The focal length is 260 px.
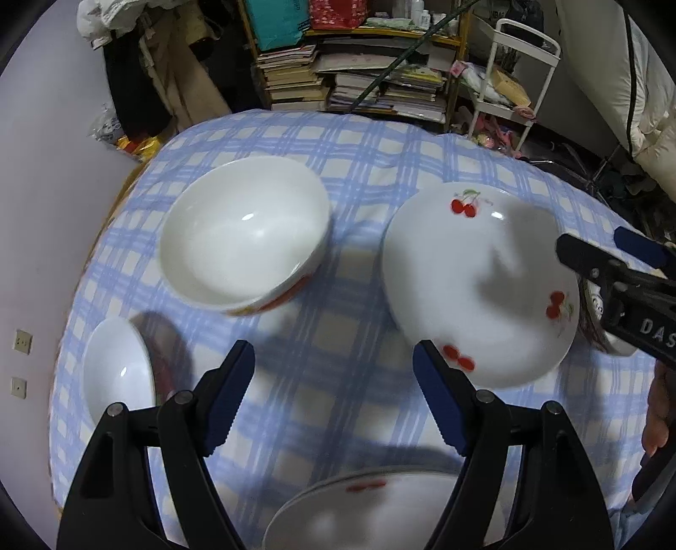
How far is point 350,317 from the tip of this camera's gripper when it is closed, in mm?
61

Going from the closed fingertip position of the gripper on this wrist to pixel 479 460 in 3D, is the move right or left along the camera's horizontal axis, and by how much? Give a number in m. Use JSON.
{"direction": "right", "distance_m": 0.036}

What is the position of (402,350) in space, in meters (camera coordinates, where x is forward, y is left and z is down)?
(0.184, -0.051, 0.055)

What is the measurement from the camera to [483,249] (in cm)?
21.3

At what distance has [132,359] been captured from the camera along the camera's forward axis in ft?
0.599

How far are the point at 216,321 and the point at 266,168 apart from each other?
135 millimetres

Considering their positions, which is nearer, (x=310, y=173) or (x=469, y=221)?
(x=310, y=173)

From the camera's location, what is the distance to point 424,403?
0.552 feet

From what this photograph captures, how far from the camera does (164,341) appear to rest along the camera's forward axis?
0.197 m

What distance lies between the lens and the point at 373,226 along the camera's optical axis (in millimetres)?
222

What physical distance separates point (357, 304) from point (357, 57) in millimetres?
874

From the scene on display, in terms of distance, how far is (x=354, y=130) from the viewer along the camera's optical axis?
0.287 metres

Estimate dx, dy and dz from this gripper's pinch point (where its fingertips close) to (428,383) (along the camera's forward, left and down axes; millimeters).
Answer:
(-40, -37, 7)

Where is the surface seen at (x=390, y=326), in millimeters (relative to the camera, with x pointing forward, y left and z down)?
(190, -41, 38)

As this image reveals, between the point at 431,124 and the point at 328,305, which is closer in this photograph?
the point at 328,305

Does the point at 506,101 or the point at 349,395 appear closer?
the point at 349,395

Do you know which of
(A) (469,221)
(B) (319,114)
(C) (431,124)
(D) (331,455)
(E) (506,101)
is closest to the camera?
(D) (331,455)

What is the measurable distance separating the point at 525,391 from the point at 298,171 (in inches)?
10.28

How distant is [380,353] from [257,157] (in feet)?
0.611

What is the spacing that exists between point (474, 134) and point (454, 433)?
959mm

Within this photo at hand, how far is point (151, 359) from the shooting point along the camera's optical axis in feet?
0.467

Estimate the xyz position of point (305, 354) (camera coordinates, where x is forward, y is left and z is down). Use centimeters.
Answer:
(18.6, 2.2, 5.8)

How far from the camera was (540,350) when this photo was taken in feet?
0.504

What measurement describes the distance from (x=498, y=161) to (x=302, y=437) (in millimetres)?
359

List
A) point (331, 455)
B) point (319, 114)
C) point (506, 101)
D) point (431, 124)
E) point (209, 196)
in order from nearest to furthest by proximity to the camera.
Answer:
1. point (331, 455)
2. point (209, 196)
3. point (319, 114)
4. point (506, 101)
5. point (431, 124)

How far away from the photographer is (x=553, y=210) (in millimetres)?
222

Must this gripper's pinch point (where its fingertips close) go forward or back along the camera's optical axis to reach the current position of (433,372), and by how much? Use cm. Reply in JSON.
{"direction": "back", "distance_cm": 4.4}
